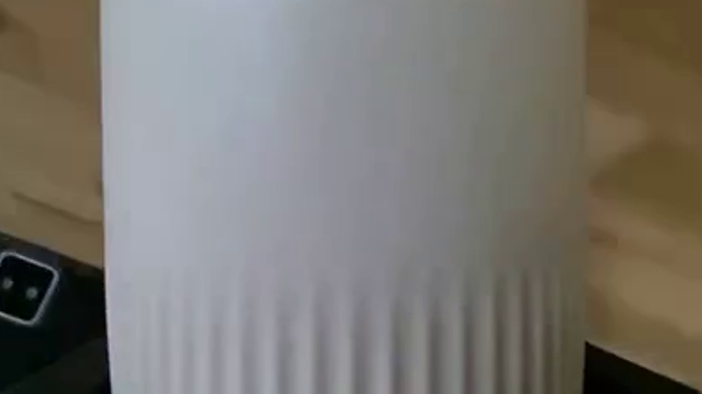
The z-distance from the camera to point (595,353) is 92mm.
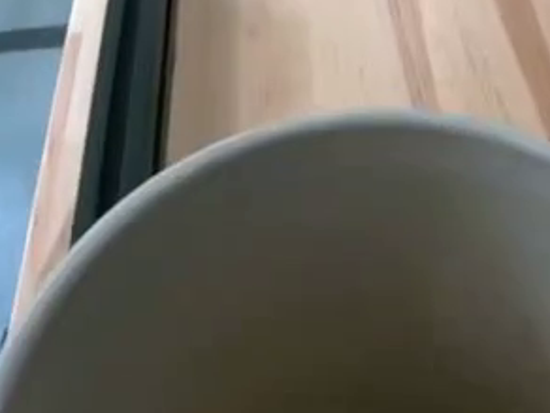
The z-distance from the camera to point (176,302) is 82mm.
